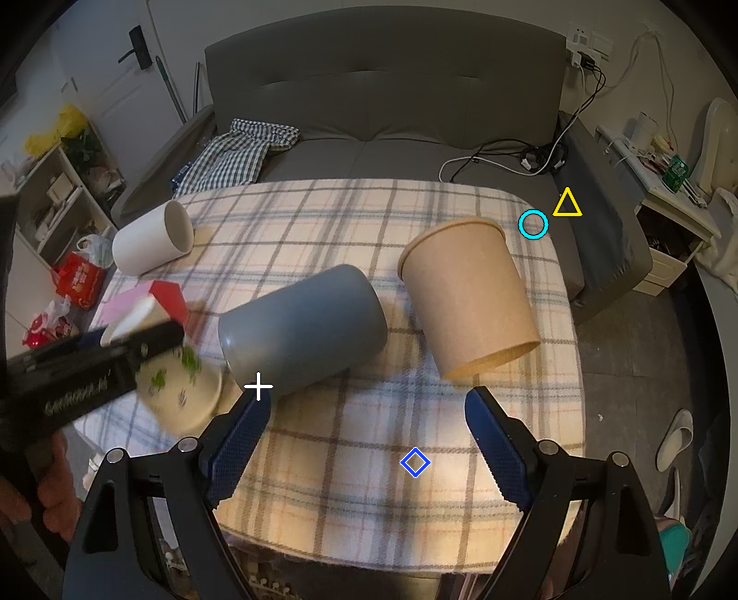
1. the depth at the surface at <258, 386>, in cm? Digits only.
10.4
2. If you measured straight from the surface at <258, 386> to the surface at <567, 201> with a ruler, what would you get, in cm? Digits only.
81.0
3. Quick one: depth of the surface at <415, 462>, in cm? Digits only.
17.7
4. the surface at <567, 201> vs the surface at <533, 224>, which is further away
surface at <567, 201>
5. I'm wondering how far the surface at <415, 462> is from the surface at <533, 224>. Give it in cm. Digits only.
28.1
